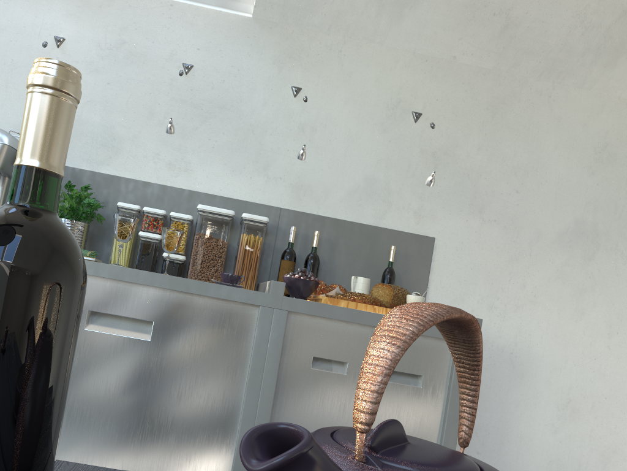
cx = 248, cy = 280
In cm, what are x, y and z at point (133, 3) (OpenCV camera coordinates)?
(-53, -132, 254)

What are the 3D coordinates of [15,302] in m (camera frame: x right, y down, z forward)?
(-0.14, 0.01, 0.33)

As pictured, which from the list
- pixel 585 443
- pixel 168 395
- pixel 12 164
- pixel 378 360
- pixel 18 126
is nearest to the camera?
pixel 378 360

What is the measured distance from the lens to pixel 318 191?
2582mm

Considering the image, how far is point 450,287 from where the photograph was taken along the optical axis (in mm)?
2617

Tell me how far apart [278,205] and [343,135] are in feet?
1.55

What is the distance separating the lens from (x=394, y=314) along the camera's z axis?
30cm

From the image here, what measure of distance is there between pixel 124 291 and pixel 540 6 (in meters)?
2.27

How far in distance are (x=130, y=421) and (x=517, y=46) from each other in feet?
8.11

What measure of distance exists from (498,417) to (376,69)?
180 centimetres

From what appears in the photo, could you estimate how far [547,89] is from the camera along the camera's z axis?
8.81ft

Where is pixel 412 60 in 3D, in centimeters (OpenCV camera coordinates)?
(83, -108, 263)

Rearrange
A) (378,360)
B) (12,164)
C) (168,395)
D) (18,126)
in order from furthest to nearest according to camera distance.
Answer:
(18,126) → (12,164) → (168,395) → (378,360)

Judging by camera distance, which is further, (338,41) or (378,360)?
(338,41)

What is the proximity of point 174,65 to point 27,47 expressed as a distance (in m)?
0.68

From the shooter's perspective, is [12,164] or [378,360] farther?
[12,164]

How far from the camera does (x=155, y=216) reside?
7.79ft

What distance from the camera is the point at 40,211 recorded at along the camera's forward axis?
1.17ft

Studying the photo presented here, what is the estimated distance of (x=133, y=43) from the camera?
8.31 feet

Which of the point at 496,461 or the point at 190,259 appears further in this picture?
the point at 496,461

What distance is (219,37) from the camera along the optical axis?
2.57 metres

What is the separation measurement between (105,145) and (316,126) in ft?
3.31

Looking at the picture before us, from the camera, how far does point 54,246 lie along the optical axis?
1.14 ft
